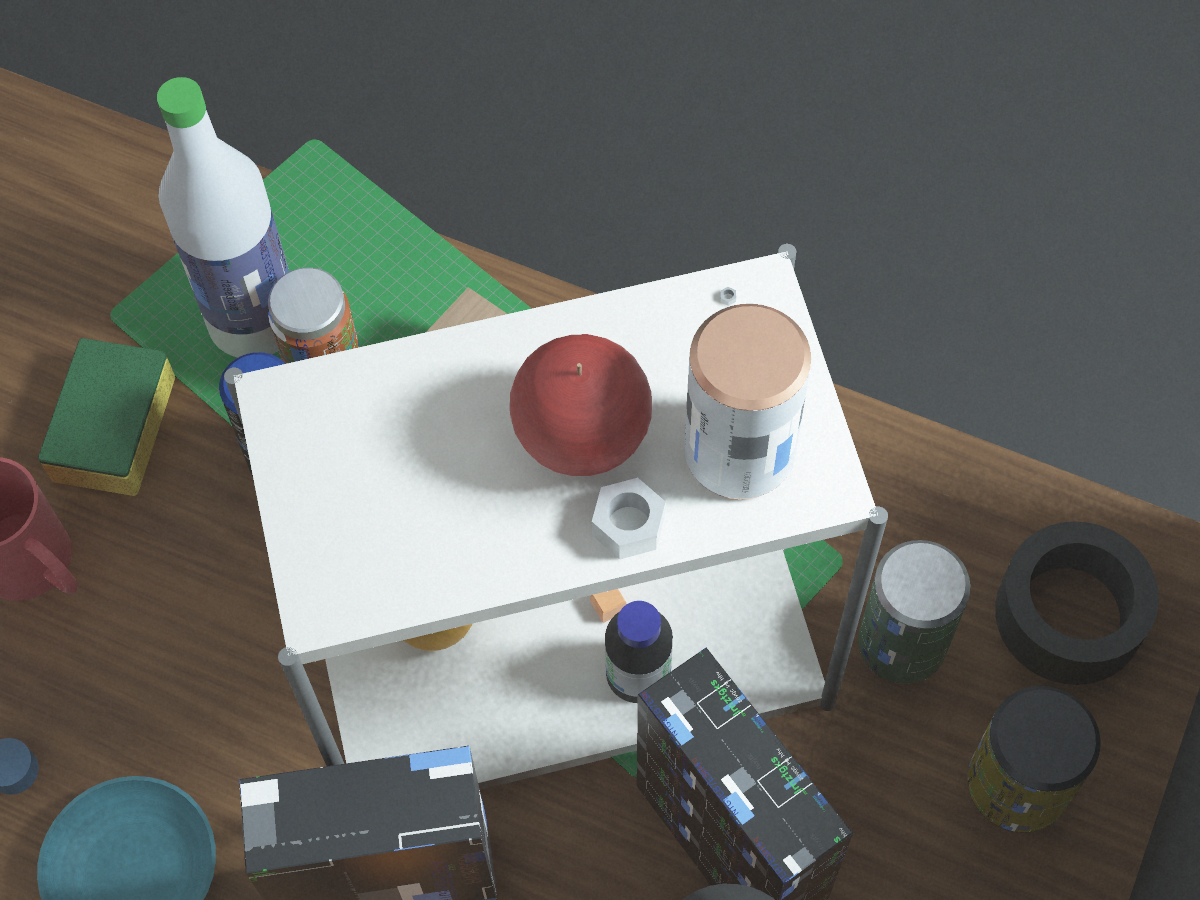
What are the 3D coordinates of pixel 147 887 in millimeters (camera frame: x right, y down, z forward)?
(-320, 310, 1419)

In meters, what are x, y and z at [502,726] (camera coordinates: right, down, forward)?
(-0.071, 0.201, 1.454)

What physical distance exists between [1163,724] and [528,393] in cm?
60.6

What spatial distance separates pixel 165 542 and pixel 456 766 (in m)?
0.398

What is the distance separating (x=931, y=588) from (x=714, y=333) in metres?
0.374

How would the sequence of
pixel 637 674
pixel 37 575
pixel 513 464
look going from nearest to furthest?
pixel 513 464 < pixel 637 674 < pixel 37 575

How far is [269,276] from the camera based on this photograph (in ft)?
5.002

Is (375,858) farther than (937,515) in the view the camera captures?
No

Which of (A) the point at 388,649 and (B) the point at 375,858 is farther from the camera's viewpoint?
(A) the point at 388,649

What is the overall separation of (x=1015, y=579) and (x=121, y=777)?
0.661 meters

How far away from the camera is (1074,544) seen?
1481 mm

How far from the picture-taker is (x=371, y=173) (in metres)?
2.429

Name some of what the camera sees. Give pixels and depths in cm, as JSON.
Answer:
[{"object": "jar", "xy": [310, 315], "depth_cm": 148.6}, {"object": "mug", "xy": [35, 543], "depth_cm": 144.9}]

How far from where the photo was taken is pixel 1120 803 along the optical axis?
1441mm

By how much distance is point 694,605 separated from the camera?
1.494 metres

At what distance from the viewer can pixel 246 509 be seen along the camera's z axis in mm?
1552

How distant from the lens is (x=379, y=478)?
3.901 ft

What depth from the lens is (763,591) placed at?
1498mm
